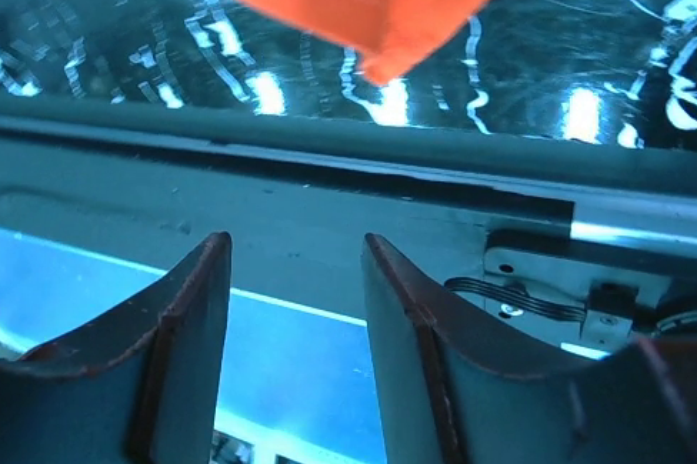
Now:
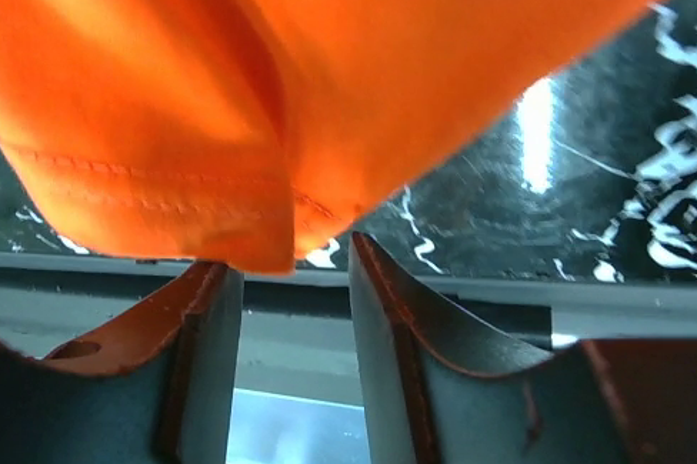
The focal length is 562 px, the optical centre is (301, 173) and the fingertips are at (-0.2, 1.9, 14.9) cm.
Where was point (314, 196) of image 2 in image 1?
[403, 18]
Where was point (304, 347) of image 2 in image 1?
[344, 235]
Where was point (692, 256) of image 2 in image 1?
out of view
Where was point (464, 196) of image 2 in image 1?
[520, 39]
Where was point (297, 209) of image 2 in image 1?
[386, 31]
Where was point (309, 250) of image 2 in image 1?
[386, 76]
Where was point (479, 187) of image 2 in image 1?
[533, 29]
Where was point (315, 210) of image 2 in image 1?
[399, 37]
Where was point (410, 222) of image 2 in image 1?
[470, 70]
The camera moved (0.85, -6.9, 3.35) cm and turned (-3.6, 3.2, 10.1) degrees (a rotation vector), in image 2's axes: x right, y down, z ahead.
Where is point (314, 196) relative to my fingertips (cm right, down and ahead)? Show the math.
In image 1: (403, 18)
Lens distortion: small
Corrected for the turn = (403, 18) rotated by (3.6, -3.2, -10.1) degrees = (341, -32)
Disparity in y = -32 - 196 = -228 px
Pixels from centre = -32 - 173 = -205 px
Depth = (focal length * move down - pixels from centre * move ahead) / disparity = (562 * (-6.9) - (-205) * 3.35) / (-228) = (-3877.8 - (-686.75)) / (-228) = -3191.05 / (-228) = 14.0 cm
Right of the camera = (x - centre x) * depth / focal length = (314 - 301) * 14.0 / 562 = 0.3 cm
Down from the camera = (y - centre y) * depth / focal length = (196 - 173) * 14.0 / 562 = 0.6 cm
Offset = (right, down, depth) - fingertips = (0.3, 0.6, 14.0) - (-0.2, 1.9, 14.9) = (0.5, -1.3, -0.9) cm
Between the fingers? maybe
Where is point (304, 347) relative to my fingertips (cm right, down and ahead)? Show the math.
In image 1: (344, 235)
Lens distortion: small
Corrected for the turn = (344, 235) rotated by (3.6, -3.2, -10.1) degrees = (320, 194)
Disparity in y = 194 - 347 = -153 px
Pixels from centre = 194 - 173 = 21 px
Depth = (focal length * move down - pixels from centre * move ahead) / disparity = (562 * (-6.9) - 21 * 3.35) / (-153) = (-3877.8 - 70.35) / (-153) = -3948.15 / (-153) = 25.8 cm
Right of the camera = (x - centre x) * depth / focal length = (304 - 301) * 25.8 / 562 = 0.1 cm
Down from the camera = (y - centre y) * depth / focal length = (347 - 173) * 25.8 / 562 = 8.0 cm
Offset = (right, down, depth) - fingertips = (0.1, 8.0, 25.8) - (-0.2, 1.9, 14.9) = (0.3, 6.1, 10.9) cm
Between the fingers? no
